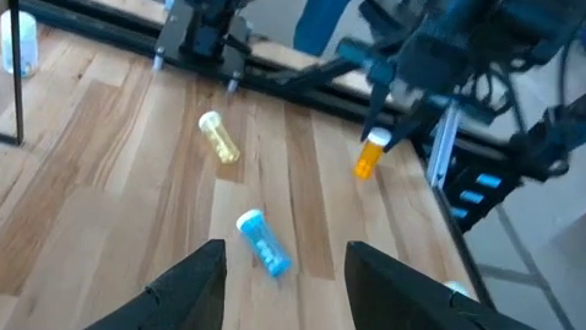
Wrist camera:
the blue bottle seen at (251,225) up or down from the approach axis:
down
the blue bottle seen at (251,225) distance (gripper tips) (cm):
28
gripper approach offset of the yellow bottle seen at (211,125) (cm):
37
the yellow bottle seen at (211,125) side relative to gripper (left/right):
left
